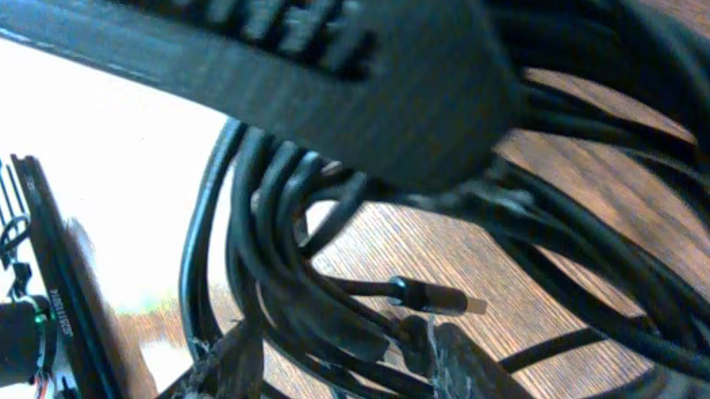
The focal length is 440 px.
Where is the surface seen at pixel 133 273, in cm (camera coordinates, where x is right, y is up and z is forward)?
(-17.0, -5.7, 33.6)

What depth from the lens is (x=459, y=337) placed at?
3.31 inches

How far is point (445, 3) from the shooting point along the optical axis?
0.137 feet

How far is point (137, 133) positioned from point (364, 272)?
0.768 feet

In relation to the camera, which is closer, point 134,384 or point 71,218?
point 134,384

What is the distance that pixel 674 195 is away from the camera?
5.99 inches

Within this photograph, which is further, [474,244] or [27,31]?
[474,244]

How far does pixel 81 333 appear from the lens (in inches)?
13.77

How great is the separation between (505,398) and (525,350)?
0.128 meters

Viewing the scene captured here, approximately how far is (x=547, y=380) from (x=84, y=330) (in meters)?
0.345

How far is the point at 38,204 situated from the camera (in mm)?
413

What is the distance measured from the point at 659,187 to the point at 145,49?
0.556ft

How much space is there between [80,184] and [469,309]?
364 mm

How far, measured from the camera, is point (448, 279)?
198mm

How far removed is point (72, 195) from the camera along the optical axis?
399 mm

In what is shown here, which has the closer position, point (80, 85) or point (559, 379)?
point (559, 379)

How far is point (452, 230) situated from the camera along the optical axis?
198 mm

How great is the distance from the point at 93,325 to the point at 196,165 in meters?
0.176

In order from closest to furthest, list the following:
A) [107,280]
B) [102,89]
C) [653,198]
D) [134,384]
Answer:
[653,198] → [134,384] → [107,280] → [102,89]

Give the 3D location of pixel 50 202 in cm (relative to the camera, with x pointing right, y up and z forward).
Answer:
(-29.6, -0.3, 42.3)

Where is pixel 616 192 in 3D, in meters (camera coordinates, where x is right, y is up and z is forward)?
(0.097, 0.003, 0.163)

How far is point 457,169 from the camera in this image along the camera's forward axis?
0.051 meters

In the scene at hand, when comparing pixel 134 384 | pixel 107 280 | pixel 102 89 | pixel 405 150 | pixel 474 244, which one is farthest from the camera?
pixel 102 89
